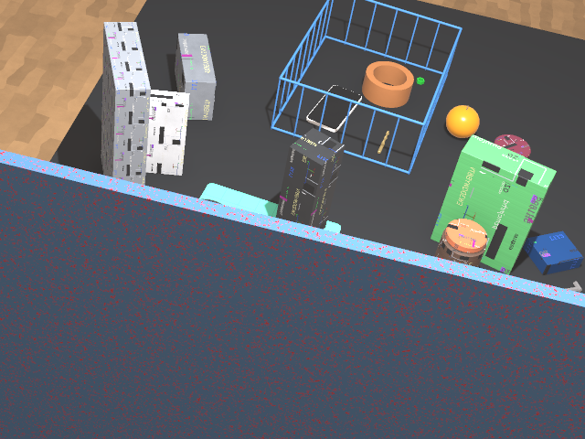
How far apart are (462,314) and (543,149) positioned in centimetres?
112.4

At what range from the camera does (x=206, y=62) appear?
1992mm

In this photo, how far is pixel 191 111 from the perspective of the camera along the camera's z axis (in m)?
1.989

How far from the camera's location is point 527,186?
1.683 metres

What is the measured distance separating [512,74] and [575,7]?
1.812 m

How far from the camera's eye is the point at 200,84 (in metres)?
1.946

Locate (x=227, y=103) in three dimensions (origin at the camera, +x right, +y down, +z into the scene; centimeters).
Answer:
(-13.9, -24.6, 206.3)

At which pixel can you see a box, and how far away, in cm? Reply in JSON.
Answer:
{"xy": [553, 252], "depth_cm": 183.9}

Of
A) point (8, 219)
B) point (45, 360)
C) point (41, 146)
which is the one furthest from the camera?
point (41, 146)

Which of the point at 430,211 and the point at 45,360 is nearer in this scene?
the point at 45,360

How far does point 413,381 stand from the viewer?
46.29 inches

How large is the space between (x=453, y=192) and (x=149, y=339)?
29.54 inches

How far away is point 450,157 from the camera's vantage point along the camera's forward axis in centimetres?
204.6

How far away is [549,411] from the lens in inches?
45.81

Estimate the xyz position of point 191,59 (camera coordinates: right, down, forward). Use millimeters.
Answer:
(-207, -327, 1991)

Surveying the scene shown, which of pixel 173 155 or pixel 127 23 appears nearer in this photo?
pixel 127 23

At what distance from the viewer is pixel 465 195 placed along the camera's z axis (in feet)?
5.766

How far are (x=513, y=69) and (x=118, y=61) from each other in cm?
110.2
